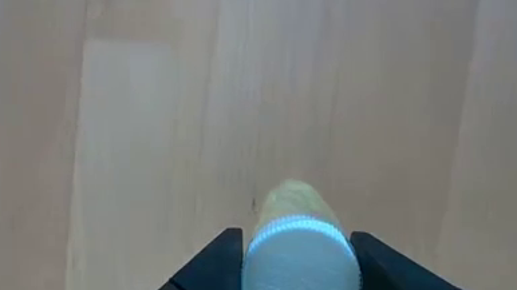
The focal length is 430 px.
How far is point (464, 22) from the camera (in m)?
0.154
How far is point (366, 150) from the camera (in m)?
0.160
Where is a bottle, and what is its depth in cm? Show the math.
Position in the image: (298, 279)
Opposite edges: (245, 255), (357, 262)
Apparent span = sqrt((357 - 245)**2 + (262 - 255)**2) = 112 px
Actual span ~ 2.4 cm
Distance from the camera = focal length * actual span / apparent span = 430 * 2.4 / 112 = 9.2 cm
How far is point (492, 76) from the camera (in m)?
0.156
